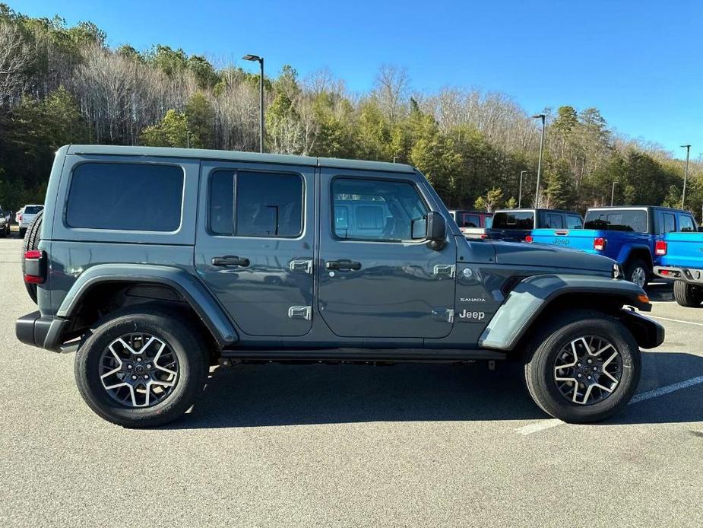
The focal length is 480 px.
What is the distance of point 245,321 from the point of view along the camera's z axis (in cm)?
363

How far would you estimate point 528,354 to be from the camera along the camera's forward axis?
3.82 metres

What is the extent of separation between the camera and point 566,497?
2.80 meters

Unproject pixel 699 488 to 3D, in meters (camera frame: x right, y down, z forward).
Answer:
(2.10, 1.35, 2.91)

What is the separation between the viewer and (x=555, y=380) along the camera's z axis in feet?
12.3

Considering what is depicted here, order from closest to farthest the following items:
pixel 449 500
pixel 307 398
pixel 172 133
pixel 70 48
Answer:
pixel 449 500
pixel 307 398
pixel 172 133
pixel 70 48

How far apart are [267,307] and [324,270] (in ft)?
1.69

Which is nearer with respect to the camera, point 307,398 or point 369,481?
point 369,481

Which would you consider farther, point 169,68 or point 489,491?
point 169,68

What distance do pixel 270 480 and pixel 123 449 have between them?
1087mm

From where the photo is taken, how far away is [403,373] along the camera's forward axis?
4953mm

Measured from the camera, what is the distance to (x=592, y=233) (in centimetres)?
1009

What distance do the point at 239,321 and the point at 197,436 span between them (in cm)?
85

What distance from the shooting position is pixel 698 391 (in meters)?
4.54

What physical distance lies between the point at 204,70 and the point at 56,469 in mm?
82438

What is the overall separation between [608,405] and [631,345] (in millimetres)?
507

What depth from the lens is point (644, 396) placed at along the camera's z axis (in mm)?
4402

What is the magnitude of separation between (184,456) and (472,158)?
78.6 metres

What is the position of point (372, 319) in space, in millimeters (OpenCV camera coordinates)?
(163, 421, 3697)

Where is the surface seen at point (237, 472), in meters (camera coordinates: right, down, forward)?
(-0.70, 1.28, 2.98)

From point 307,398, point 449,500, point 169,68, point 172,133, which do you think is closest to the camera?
point 449,500

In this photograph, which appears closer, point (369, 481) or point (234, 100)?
point (369, 481)

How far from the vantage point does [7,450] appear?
3135 millimetres
